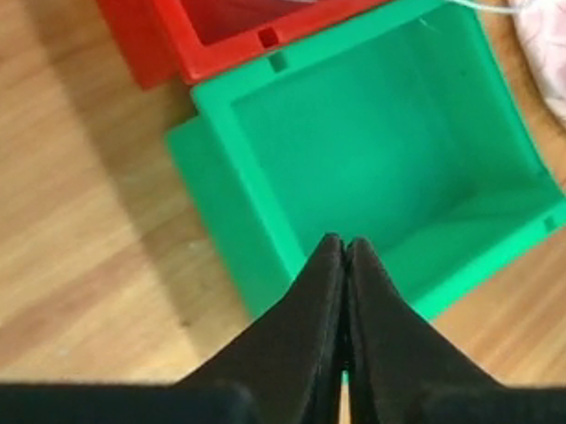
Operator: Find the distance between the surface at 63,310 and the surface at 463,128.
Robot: 21.4 centimetres.
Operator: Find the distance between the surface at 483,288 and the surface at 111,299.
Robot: 19.8 centimetres.
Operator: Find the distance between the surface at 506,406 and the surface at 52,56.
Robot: 32.9 centimetres.
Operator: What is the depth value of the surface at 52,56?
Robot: 33.7 centimetres.
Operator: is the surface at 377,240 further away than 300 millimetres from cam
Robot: Yep.
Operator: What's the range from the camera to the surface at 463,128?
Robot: 40.9 centimetres.
